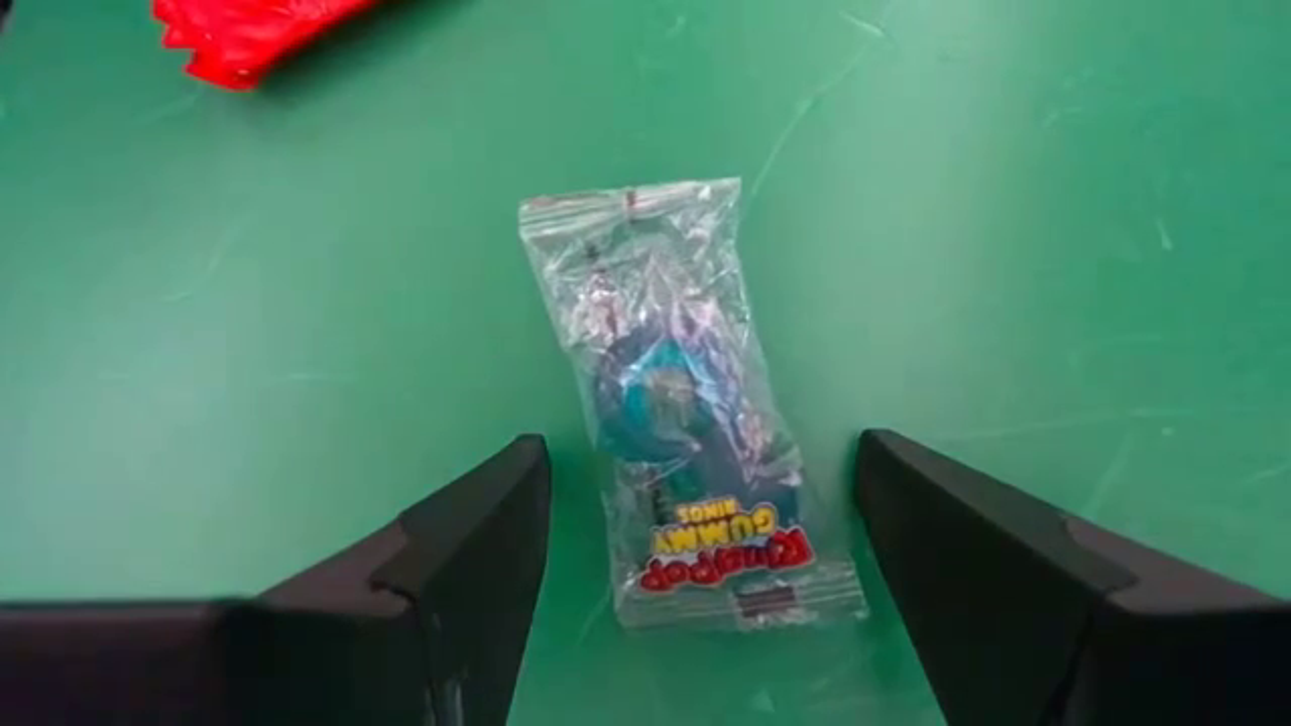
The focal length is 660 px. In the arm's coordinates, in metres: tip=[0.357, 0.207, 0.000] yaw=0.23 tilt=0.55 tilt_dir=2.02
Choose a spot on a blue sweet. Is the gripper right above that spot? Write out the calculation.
Blue sweet: at (676, 394)
Spot straight below the gripper: (706, 474)
Gap right in the image ~ -0.004 m
Gap up in the image ~ 0.012 m
Image right, in the arm's axes = (cos(yaw), sin(yaw)) = (cos(0.23), sin(0.23)) = (0.974, 0.228)
Image up, in the arm's axes = (-sin(yaw), cos(yaw)) = (-0.228, 0.974)
Move = gap right * image right + gap up * image up = -0.004 * (0.974, 0.228) + 0.012 * (-0.228, 0.974) = (-0.007, 0.011) m
Goal = tip + move = (0.357, 0.207) + (-0.007, 0.011) = (0.350, 0.218) m
Distance to move = sqrt((-0.007)**2 + 0.011**2) = 0.013 m
Lined up (within 0.02 m)? 0.013 < 0.02, so yes
